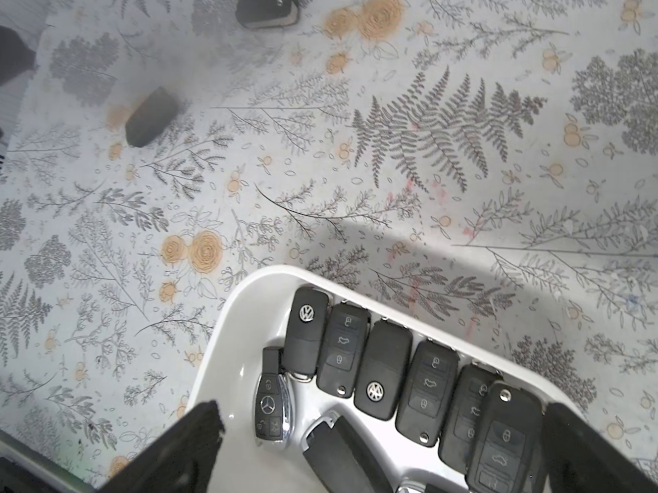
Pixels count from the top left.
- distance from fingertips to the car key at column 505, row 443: 0.15 m
